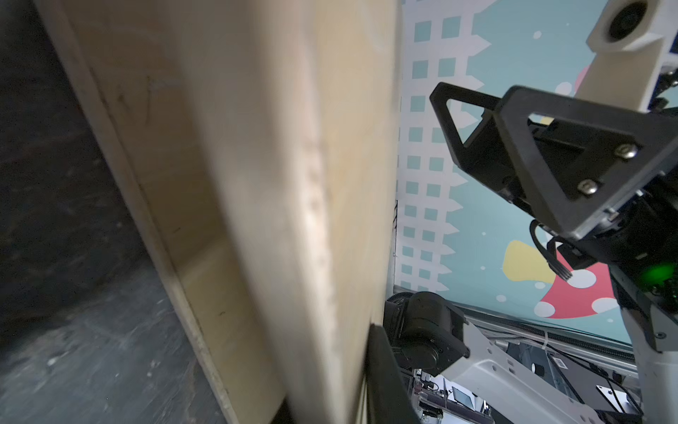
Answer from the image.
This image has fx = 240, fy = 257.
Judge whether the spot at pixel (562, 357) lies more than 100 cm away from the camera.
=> nope
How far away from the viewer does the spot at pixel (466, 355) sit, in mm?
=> Looks like 282 mm.
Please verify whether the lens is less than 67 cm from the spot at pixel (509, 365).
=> yep
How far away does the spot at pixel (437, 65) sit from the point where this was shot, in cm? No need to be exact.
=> The depth is 45 cm.
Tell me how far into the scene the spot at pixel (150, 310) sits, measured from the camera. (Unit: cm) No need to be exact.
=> Roughly 10 cm from the viewpoint.
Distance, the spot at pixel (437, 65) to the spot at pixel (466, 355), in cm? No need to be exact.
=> Straight line: 45 cm.
